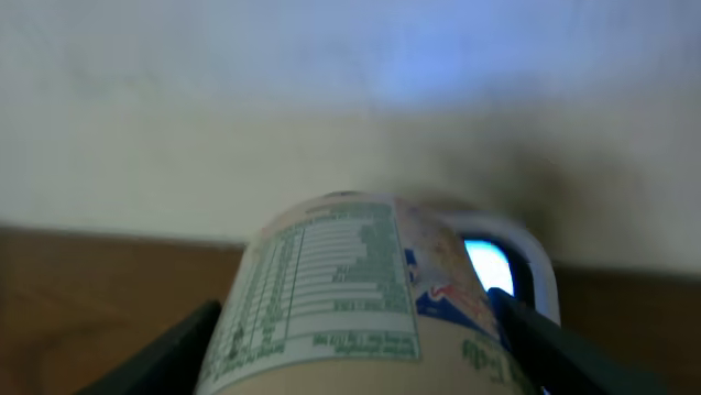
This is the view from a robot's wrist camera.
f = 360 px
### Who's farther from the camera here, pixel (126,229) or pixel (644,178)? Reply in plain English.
pixel (126,229)

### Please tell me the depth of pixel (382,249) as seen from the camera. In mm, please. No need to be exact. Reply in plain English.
Pixel (382,249) sits about 76 millimetres away.

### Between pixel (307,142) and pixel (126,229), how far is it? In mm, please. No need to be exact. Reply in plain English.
Around 204 millimetres, point to point.

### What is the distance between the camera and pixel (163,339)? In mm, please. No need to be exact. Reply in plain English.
I'd say 71 millimetres.

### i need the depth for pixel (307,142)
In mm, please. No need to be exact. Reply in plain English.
Pixel (307,142) sits about 173 millimetres away.

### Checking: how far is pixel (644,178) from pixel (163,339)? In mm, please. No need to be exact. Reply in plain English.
About 181 millimetres, straight-line.

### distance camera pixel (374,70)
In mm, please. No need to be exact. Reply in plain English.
The depth is 138 millimetres.

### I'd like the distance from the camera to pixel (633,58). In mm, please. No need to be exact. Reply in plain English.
Somewhere near 114 millimetres.

